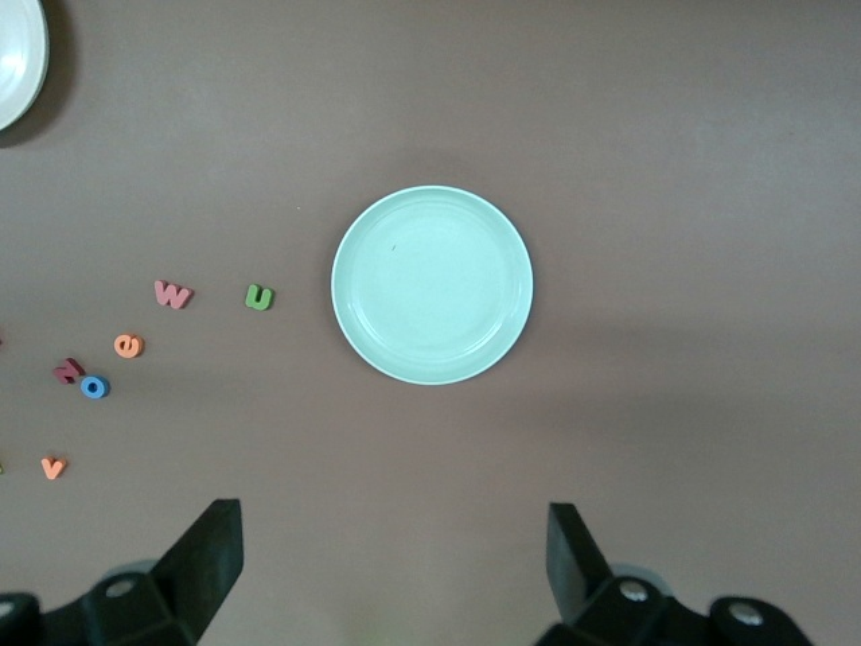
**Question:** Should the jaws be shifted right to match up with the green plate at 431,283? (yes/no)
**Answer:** Yes.

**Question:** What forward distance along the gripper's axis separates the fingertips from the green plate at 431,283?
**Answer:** The remaining forward travel before the fingers are even with the green plate at 431,283 is 38.0 centimetres.

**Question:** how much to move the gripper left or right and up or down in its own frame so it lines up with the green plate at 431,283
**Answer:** The sideways and vertical offset from the gripper's axis to the green plate at 431,283 is 1.2 centimetres to the right and 5.9 centimetres up.

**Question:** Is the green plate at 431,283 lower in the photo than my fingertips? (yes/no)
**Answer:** No.

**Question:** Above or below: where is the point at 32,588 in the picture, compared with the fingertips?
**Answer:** The point at 32,588 appears below the fingertips in the picture.

